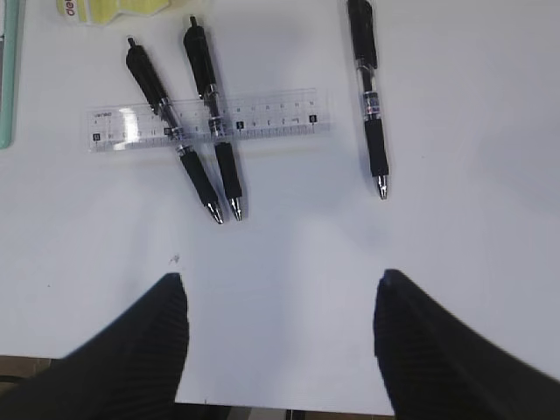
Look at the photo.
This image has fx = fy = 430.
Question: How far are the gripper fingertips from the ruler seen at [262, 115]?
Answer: The fingertips are 19.2 cm from the ruler seen at [262, 115].

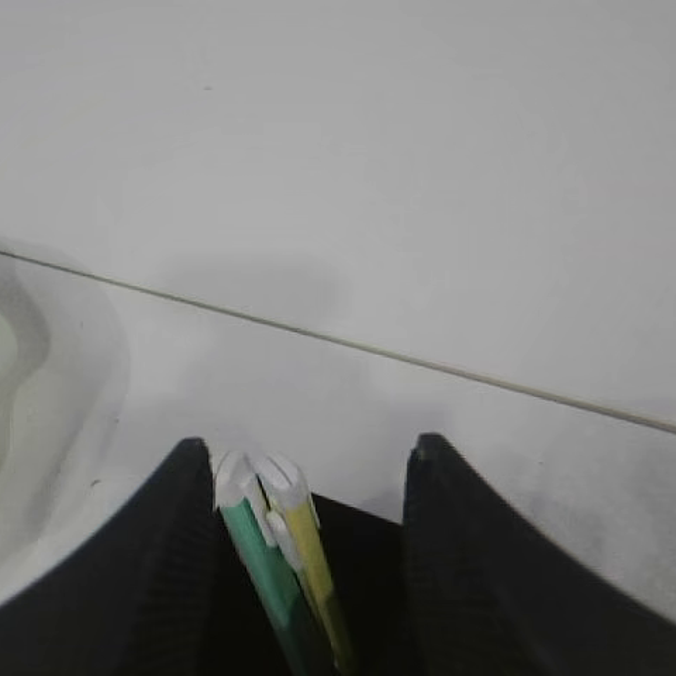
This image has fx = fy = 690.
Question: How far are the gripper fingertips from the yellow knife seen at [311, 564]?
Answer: The fingertips are 10.9 cm from the yellow knife seen at [311, 564].

